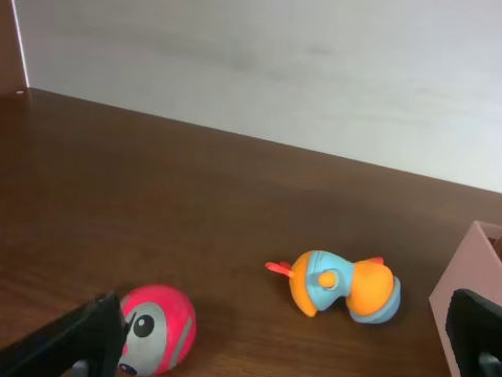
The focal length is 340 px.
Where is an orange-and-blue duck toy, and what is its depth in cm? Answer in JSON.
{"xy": [326, 278], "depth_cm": 28.2}
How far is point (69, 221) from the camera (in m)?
0.354
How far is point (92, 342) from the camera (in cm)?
8.0
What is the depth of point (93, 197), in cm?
39.6
